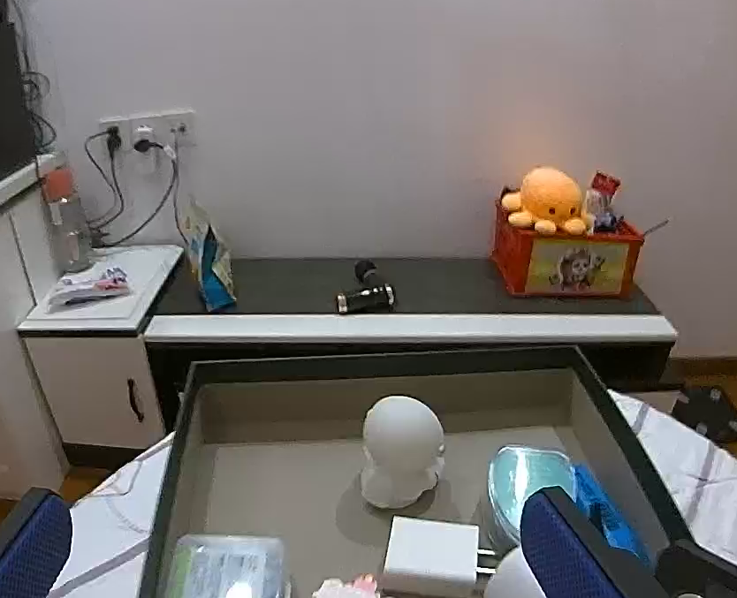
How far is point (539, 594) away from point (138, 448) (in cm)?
117.4

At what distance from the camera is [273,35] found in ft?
3.70

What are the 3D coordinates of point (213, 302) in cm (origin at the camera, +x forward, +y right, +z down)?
(112.6, -32.8, 0.6)

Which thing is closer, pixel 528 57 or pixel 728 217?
pixel 528 57

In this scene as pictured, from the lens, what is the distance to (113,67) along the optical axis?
3.677ft

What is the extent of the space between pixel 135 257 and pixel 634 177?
1318mm

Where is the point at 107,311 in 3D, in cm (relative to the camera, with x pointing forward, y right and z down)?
(105.6, -54.8, 2.1)

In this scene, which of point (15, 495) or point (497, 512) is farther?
point (15, 495)

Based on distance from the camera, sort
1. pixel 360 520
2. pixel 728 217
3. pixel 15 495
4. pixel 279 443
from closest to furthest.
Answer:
pixel 360 520 → pixel 279 443 → pixel 15 495 → pixel 728 217

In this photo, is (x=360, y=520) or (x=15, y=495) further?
(x=15, y=495)

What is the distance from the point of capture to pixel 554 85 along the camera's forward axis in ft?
3.97

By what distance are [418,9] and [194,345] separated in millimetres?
894

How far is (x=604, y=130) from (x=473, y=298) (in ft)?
1.89

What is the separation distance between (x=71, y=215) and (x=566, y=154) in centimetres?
123.5

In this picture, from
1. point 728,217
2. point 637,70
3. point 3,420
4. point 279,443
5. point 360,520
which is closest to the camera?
point 360,520

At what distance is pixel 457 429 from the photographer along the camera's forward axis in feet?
1.25

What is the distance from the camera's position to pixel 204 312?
112.5 cm

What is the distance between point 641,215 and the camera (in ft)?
4.50

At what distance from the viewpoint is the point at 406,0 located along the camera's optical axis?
110.7 cm

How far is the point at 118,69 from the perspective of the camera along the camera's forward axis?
1124 millimetres

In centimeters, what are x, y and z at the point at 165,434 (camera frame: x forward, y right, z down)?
(116.1, -46.1, 30.9)

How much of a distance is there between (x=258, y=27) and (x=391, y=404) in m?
1.09

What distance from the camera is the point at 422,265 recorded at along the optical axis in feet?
4.39
